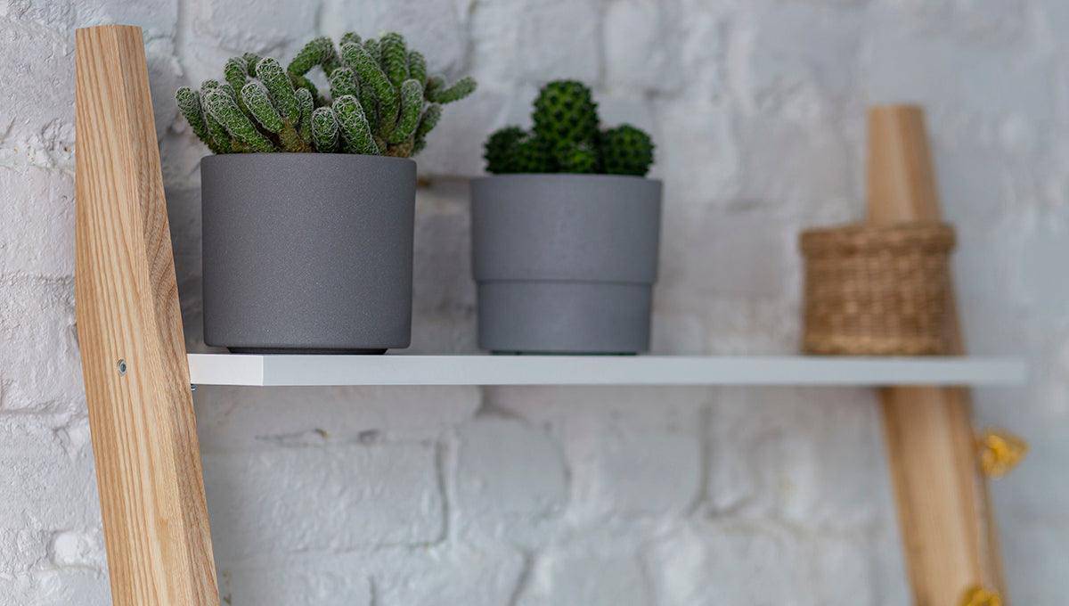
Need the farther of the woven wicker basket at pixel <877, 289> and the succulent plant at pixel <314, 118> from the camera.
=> The woven wicker basket, it's more distant.
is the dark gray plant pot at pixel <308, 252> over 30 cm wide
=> No
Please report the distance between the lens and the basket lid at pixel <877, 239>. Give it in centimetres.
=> Roughly 131.1 cm.
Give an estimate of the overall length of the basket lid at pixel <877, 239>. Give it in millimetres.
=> around 111 mm
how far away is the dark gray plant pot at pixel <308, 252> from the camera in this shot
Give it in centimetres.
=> Maybe 106.2 cm.
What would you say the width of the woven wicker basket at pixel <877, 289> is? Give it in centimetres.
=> I'd estimate 10.5 cm.
